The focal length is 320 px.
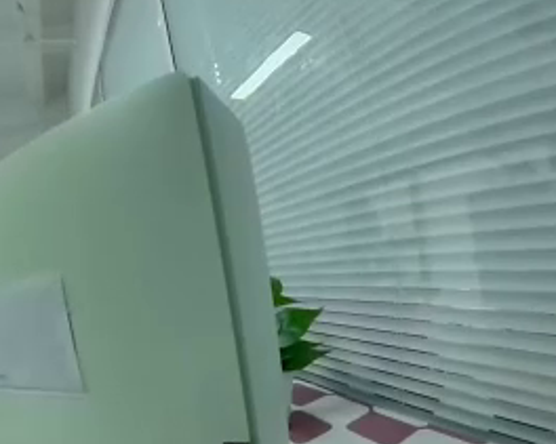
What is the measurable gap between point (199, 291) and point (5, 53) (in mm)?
3921

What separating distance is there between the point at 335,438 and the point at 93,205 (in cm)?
41.8

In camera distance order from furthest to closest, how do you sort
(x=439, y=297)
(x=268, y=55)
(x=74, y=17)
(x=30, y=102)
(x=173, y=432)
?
(x=30, y=102), (x=74, y=17), (x=268, y=55), (x=439, y=297), (x=173, y=432)

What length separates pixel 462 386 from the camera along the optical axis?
375 mm

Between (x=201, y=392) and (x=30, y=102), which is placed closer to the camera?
(x=201, y=392)

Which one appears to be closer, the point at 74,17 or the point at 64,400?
the point at 64,400

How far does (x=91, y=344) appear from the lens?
111 millimetres

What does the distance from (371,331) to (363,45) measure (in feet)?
1.411

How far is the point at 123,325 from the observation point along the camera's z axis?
0.109m

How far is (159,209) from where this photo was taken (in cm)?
11.0

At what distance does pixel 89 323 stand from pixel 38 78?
423.7 cm

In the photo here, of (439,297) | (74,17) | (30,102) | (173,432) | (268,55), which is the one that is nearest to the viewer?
(173,432)

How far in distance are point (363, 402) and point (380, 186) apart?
1.093 feet

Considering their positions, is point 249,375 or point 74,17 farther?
point 74,17

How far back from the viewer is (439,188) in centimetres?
41.0

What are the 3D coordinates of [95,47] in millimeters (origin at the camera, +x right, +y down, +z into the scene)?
(-1101, -1214, 1833)

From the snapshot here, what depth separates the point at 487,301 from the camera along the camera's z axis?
0.361m

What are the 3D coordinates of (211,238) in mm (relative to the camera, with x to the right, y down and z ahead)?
(-22, 5, 107)

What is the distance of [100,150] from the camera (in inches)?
4.58

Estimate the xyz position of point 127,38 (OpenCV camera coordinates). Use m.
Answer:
(-0.639, -0.889, 1.343)

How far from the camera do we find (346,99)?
51.0cm

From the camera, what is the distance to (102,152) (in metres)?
0.116

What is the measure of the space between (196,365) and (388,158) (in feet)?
1.406
